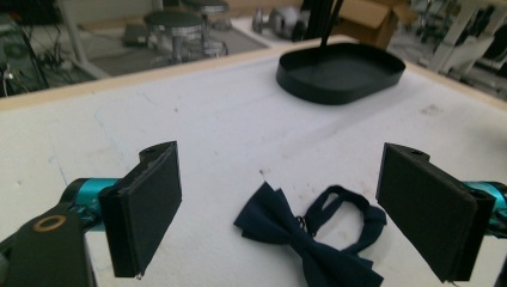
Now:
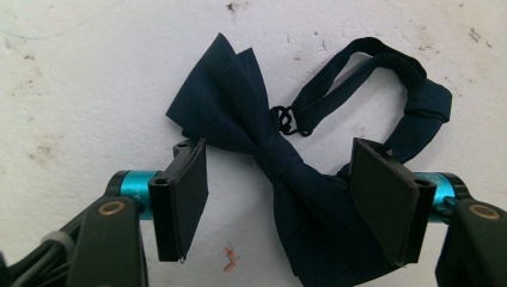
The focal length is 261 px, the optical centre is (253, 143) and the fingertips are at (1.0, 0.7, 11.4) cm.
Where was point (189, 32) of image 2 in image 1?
[240, 184]
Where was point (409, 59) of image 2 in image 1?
[359, 195]
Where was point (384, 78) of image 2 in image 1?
[348, 206]
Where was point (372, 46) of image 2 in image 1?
[338, 189]
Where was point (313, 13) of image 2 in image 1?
[305, 175]
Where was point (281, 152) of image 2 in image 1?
[304, 238]
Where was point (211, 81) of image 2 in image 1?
[260, 204]
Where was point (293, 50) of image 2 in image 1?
[298, 193]
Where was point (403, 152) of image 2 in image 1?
[368, 239]
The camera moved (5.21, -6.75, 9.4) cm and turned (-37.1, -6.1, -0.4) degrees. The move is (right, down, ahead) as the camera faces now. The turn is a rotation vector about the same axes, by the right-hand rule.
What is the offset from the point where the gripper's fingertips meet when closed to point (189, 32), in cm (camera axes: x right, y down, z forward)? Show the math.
Match in image 1: (240, 184)
Lens distortion: small
Corrected for the turn = (240, 184) rotated by (37.1, 6.1, 0.4) degrees = (269, 3)
Disparity in x = 269 - 189 = 80 px
Pixels from centre = 269 - 253 = 16 px
Depth = (focal length · move right - pixels from centre · move ahead) / disparity = (261 · 5.21 - 16 · 9.4) / 80 = (1359.81 - 150.4) / 80 = 1209.41 / 80 = 15.1 cm
Right of the camera = (x - centre x) · depth / focal length = (189 - 253) · 15.1 / 261 = -3.7 cm
Down from the camera = (y - centre y) · depth / focal length = (32 - 143) · 15.1 / 261 = -6.4 cm
Offset = (right, down, depth) - fingertips = (-3.7, -6.4, 15.1) - (1.0, 0.7, 11.4) = (-4.7, -7.1, 3.7) cm
Between the fingers? no
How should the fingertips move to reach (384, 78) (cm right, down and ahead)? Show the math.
Match in image 1: (348, 206)
Lens distortion: small
Corrected for the turn = (348, 206) rotated by (37.1, 6.1, 0.4) degrees = (389, 29)
Disparity in y = 29 - 78 = -49 px
Pixels from centre = 29 - 143 = -114 px
Depth = (focal length · move down - pixels from centre · move ahead) / disparity = (261 · (-6.75) - (-114) · 9.4) / (-49) = (-1761.75 - (-1071.6)) / (-49) = -690.15 / (-49) = 14.1 cm
Right of the camera = (x - centre x) · depth / focal length = (384 - 253) · 14.1 / 261 = 7.1 cm
Down from the camera = (y - centre y) · depth / focal length = (78 - 143) · 14.1 / 261 = -3.5 cm
Offset = (right, down, depth) - fingertips = (7.1, -3.5, 14.1) - (1.0, 0.7, 11.4) = (6.1, -4.2, 2.7) cm
Between the fingers? no
